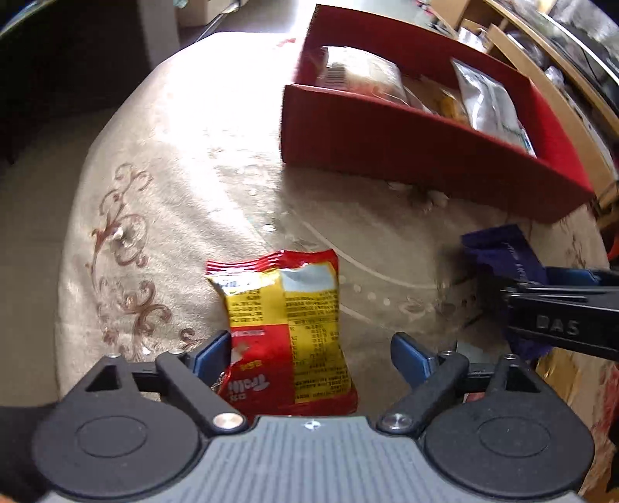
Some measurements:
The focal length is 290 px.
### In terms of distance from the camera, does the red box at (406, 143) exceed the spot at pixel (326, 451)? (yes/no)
yes

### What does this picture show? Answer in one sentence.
A black gripper with blue-edged fingers is held over a red and yellow snack packet on a shiny embroidered surface, with an open box of packets behind it.

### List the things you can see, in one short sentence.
There is a gripper, a red and yellow packet, a dark blue or purple packet, a red box with packets in it, and a beige embroidered cloth.

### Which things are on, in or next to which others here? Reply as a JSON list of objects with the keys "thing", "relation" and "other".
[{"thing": "red and yellow packet", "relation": "on", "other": "beige cloth"}, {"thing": "red box", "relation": "on", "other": "beige cloth"}, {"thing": "silver packet", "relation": "in", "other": "red box"}, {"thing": "red and yellow packet", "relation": "next to", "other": "gripper finger"}]

